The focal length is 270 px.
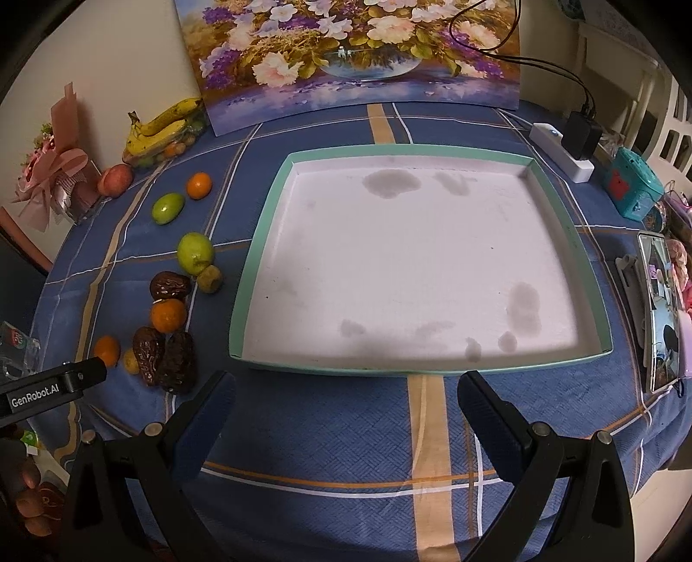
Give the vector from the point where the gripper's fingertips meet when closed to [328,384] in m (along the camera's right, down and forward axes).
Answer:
(-0.013, 0.025, 0.049)

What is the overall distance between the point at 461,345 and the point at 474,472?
0.304ft

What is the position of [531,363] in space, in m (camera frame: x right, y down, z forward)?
(0.141, 0.050, 0.160)

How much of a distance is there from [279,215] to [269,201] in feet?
0.065

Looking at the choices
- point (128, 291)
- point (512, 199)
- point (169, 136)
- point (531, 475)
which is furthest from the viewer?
point (169, 136)

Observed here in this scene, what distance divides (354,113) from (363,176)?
0.601 feet

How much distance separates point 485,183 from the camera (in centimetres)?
24.5

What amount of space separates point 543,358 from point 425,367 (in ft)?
0.320

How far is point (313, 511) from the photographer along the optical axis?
134mm

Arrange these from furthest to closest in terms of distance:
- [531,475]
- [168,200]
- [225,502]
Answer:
[168,200]
[225,502]
[531,475]

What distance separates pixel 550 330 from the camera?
166 mm

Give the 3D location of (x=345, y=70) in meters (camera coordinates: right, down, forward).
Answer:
(0.001, -0.374, 0.320)

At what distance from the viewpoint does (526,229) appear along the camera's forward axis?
212 mm

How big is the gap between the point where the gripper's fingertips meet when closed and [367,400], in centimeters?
5.4

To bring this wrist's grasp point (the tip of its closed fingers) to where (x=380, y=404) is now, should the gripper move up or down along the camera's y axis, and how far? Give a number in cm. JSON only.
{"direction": "down", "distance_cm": 3.6}

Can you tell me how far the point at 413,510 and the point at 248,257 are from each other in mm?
224

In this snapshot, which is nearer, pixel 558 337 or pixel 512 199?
pixel 558 337

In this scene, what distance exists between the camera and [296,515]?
134 mm

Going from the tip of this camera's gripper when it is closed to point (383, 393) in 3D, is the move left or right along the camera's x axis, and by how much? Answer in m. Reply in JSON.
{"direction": "right", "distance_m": 0.025}

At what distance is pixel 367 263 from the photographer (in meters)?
0.217

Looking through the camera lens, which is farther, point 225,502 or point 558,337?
point 558,337

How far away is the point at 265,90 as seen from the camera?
0.344 metres

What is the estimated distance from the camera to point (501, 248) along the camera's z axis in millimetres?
206

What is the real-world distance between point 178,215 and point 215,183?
68 mm

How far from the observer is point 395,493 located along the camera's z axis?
0.441 feet

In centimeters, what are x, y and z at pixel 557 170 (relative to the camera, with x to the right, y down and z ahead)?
(29.9, -17.7, 25.1)

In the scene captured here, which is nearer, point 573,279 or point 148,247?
point 573,279
